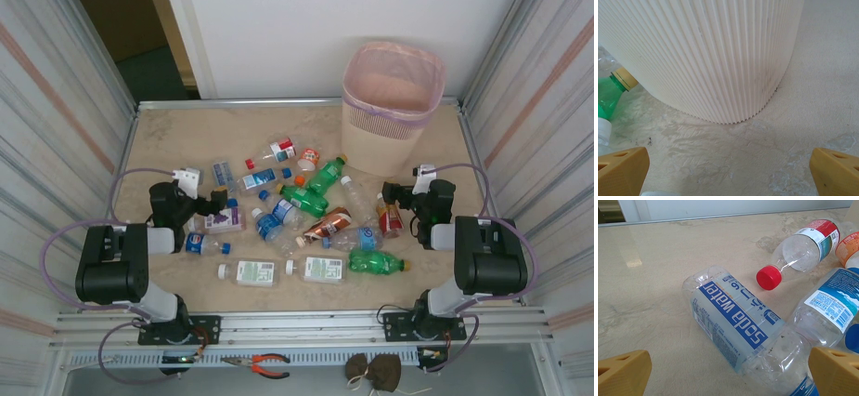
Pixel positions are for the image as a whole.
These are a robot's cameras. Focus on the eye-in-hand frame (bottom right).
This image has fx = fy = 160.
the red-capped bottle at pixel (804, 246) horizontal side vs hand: right
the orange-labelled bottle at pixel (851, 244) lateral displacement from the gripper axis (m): right by 0.201
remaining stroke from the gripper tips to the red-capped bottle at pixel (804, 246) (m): 0.166
